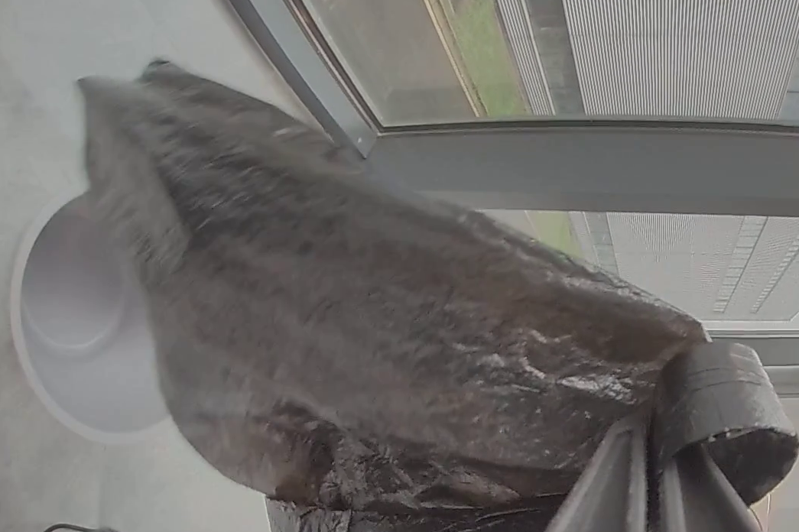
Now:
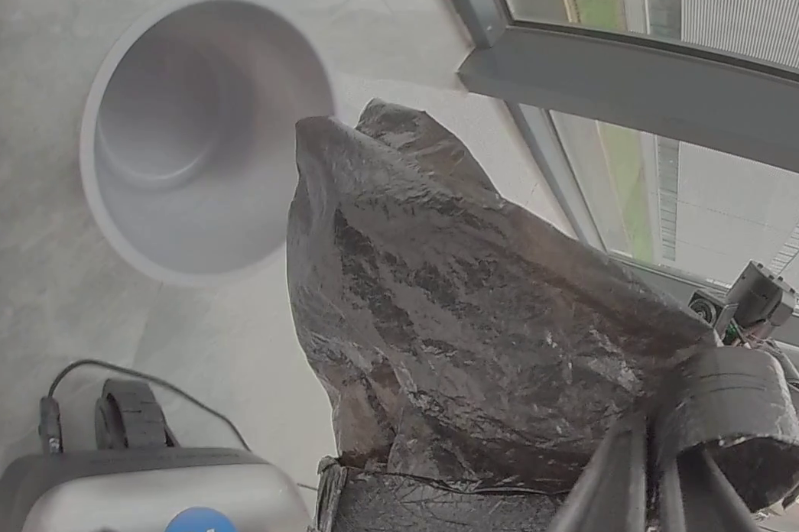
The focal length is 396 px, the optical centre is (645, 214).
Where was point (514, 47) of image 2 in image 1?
[390, 154]
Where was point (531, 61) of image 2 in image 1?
[403, 165]
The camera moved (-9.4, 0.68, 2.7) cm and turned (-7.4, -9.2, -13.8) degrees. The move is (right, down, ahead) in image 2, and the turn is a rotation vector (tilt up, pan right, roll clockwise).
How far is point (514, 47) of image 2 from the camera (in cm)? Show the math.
Match in image 1: (390, 154)
Lens distortion: too large to triangulate
Estimated depth ≈ 74.4 cm
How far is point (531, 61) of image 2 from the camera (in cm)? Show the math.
Match in image 1: (403, 165)
Lens distortion: too large to triangulate
Estimated depth ≈ 72.3 cm
